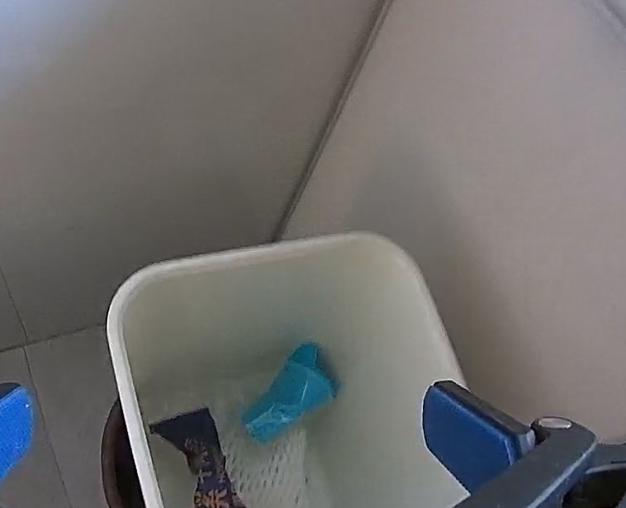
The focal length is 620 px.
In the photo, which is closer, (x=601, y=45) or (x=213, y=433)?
(x=601, y=45)

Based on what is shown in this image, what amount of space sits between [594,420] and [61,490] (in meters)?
0.584

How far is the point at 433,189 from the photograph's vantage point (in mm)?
446

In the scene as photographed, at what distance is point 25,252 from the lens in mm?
511

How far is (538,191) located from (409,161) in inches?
5.17

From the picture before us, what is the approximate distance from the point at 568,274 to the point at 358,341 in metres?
0.163

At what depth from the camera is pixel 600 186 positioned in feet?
1.008

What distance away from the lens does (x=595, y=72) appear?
0.284 metres

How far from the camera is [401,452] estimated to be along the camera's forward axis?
408 mm

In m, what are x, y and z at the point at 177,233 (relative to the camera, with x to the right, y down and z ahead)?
(-0.136, -0.021, 0.607)

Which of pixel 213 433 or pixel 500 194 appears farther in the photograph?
pixel 213 433

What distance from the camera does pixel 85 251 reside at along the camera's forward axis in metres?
0.559

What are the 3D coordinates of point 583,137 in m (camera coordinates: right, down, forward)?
(0.150, -0.062, 0.308)

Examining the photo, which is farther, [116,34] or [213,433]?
[213,433]

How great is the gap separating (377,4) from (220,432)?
1.176 ft

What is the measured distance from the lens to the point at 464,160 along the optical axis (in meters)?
0.405

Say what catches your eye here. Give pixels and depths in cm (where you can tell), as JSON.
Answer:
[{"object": "cream bin", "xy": [274, 278], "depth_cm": 39.5}, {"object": "teal scrap", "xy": [291, 394], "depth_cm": 47.4}, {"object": "dark snack wrapper", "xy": [220, 497]}, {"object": "white foam net", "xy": [274, 468]}]

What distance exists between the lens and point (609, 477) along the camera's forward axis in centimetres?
8.4
